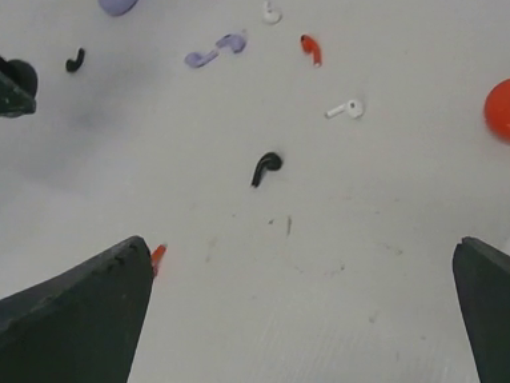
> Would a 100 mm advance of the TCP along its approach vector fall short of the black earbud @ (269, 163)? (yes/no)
Yes
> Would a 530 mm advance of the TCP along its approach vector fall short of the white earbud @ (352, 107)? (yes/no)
No
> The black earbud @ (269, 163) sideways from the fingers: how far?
Left: 3.1 cm
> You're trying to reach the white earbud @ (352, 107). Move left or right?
Right
